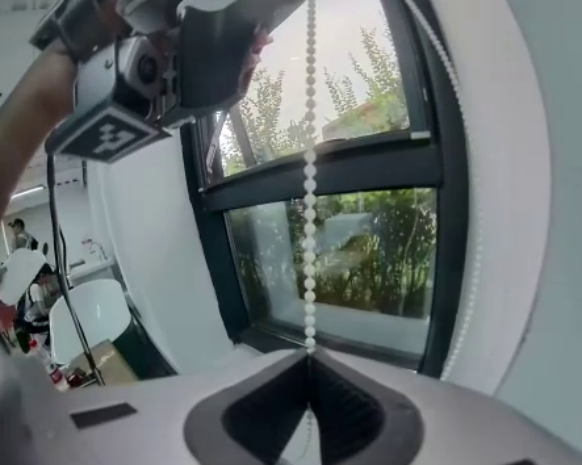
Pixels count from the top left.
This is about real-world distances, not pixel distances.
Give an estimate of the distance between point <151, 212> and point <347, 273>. Around 68.8 cm
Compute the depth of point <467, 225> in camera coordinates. Around 22.2 cm
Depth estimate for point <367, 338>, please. Around 62.8 cm
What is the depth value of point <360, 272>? Around 61.6 cm
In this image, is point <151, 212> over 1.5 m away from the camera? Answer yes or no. No
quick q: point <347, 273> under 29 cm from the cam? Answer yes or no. No
